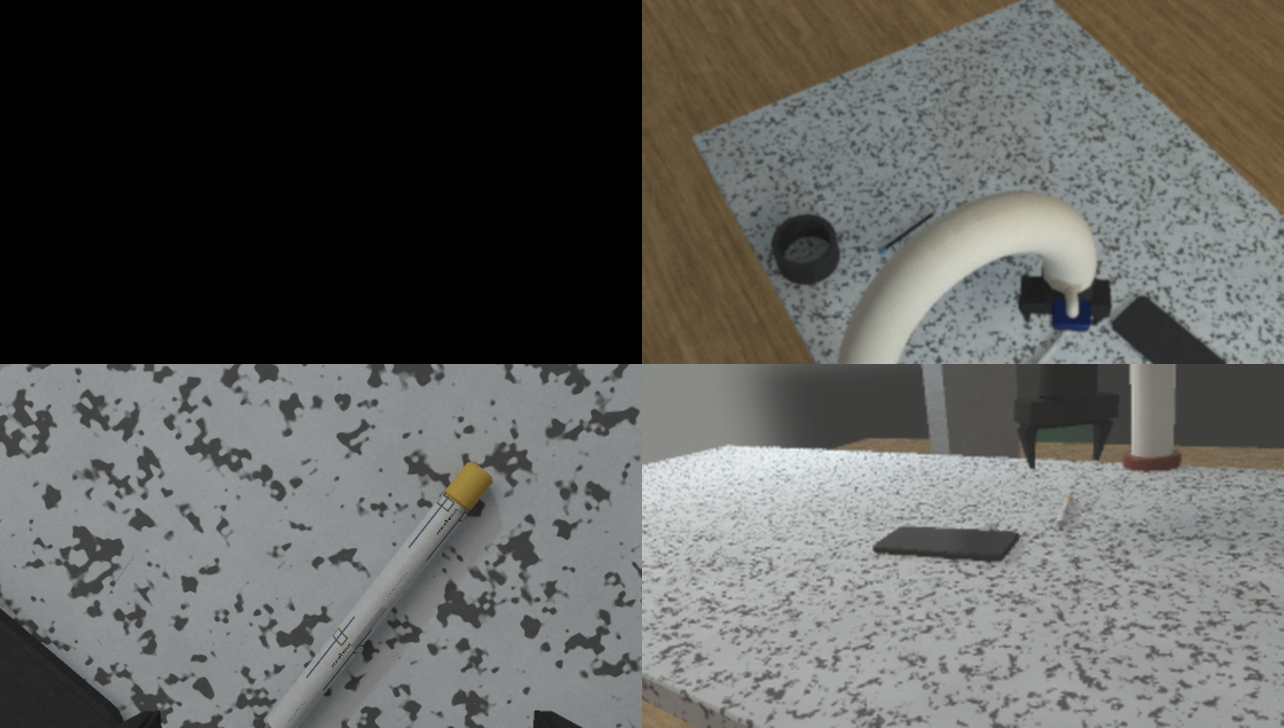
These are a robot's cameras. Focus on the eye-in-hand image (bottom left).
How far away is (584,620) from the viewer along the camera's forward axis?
192mm

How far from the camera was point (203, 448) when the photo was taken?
0.637ft

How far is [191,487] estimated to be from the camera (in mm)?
196

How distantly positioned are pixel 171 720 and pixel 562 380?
0.566 feet

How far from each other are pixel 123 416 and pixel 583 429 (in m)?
0.146

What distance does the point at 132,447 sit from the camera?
0.196 m

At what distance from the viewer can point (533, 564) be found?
191 mm

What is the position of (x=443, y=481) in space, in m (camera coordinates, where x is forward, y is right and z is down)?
(0.189, 0.040, -0.021)

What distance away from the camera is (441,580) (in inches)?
7.64

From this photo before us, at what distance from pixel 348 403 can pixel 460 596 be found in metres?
0.073

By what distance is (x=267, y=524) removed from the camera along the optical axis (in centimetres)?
19.6

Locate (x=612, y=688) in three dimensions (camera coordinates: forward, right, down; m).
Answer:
(0.195, 0.099, 0.048)

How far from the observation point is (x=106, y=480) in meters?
0.198

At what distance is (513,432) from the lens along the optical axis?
18.5cm

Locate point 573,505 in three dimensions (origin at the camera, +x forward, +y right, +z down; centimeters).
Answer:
(18.7, 8.1, -1.3)
